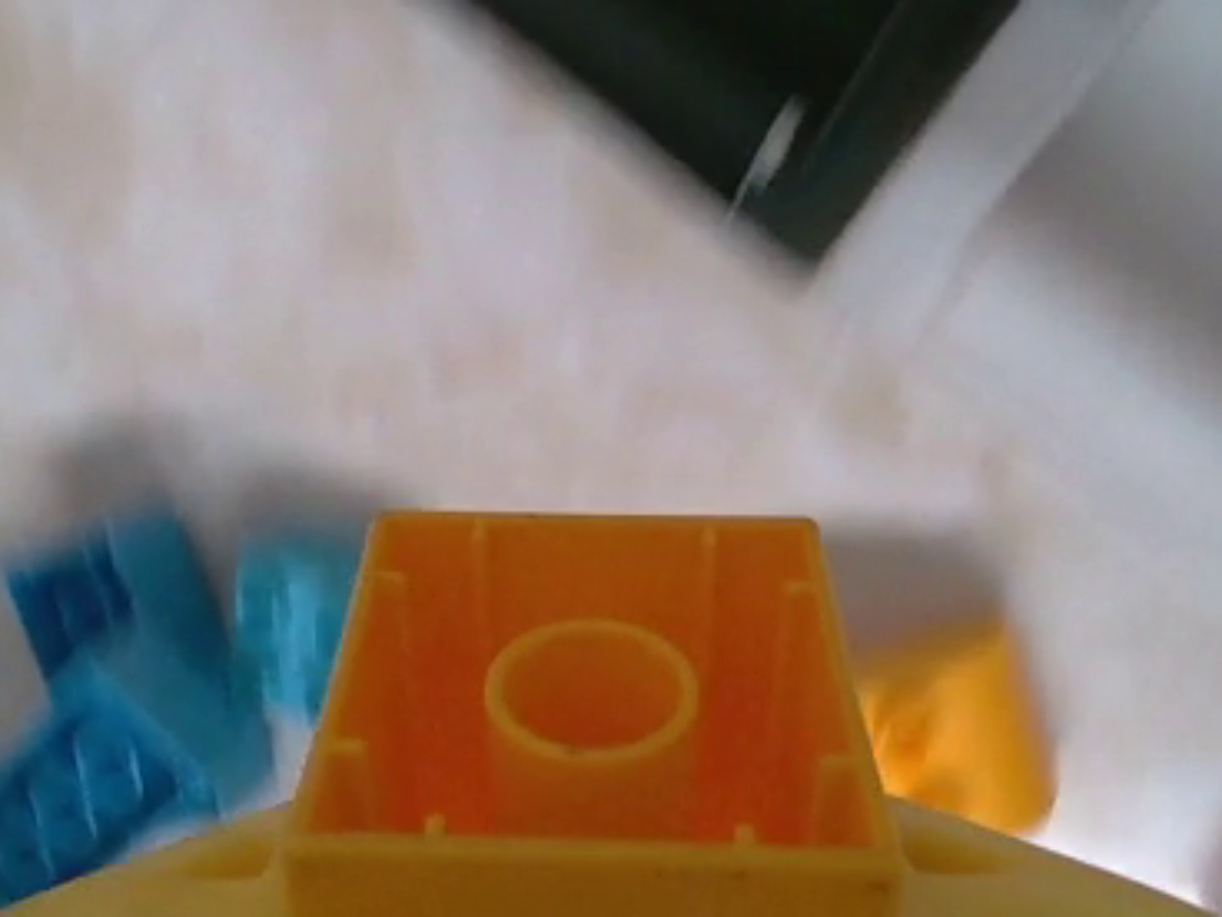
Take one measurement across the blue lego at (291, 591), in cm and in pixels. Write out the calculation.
Actual size ≈ 3.1 cm
Edges: (266, 695), (306, 534)
Size in pixels = √((306 − 266)² + (695 − 534)²) = 166 px
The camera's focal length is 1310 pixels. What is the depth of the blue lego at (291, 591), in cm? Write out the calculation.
Depth = focal length × actual size / size in pixels = 1310 × 3.1 / 166 = 24.5 cm
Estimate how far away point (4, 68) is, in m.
0.267
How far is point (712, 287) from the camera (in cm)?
22.7
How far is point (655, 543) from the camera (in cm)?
10.0
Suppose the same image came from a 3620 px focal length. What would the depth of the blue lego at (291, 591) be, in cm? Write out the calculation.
Depth = focal length × actual size / size in pixels = 3620 × 3.1 / 166 = 67.6 cm
